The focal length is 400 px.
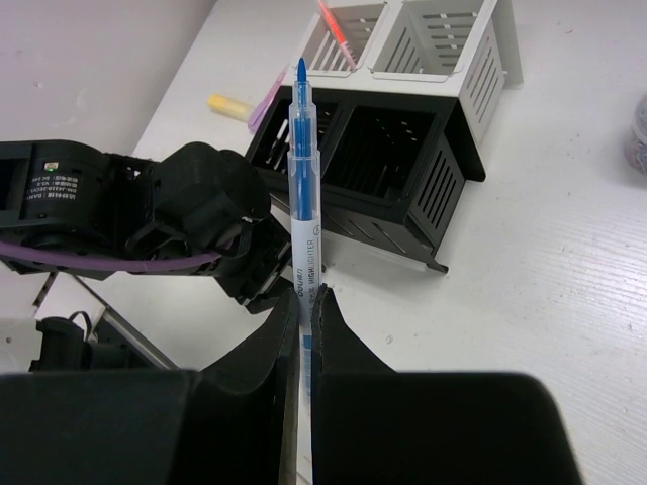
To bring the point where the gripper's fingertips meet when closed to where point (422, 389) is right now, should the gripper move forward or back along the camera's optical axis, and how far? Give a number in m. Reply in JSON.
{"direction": "back", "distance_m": 0.117}

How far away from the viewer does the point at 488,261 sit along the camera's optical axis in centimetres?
37.0

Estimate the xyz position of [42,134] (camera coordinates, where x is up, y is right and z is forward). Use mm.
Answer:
(191, -487, 681)

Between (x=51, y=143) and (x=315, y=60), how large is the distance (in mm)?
258

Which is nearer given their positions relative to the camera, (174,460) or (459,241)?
(174,460)

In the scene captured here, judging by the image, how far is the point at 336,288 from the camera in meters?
0.44

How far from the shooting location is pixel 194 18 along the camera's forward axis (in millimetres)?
810

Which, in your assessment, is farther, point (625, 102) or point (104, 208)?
point (625, 102)

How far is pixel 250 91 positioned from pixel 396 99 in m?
0.39

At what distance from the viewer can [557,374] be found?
1.032 ft

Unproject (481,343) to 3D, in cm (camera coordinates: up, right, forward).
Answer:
(-8.6, 13.8, 35.0)

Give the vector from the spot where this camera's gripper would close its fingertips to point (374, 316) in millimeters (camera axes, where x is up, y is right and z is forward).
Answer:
(-54, 55, 260)

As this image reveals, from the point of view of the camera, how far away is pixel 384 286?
41.4cm

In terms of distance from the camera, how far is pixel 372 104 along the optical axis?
0.33 m

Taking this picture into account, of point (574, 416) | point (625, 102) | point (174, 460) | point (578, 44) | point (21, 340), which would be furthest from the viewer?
point (21, 340)

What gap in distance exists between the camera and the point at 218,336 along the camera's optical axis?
0.50m

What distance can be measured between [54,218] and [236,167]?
115 millimetres

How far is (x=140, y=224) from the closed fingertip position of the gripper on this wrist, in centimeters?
17.2

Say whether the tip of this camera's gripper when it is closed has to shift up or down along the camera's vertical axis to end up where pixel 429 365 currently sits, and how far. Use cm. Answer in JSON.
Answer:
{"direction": "down", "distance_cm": 9.1}

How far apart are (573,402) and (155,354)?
49.6 centimetres

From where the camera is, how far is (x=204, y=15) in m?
0.82

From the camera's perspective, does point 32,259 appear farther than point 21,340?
No

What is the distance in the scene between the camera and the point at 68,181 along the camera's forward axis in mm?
250

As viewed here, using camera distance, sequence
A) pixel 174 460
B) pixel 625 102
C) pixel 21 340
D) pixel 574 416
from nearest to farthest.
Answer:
pixel 174 460 → pixel 574 416 → pixel 625 102 → pixel 21 340

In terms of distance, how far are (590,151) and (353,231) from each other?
227 mm

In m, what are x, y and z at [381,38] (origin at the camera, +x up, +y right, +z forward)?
(0.182, 0.050, 0.350)

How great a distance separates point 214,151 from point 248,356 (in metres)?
0.21
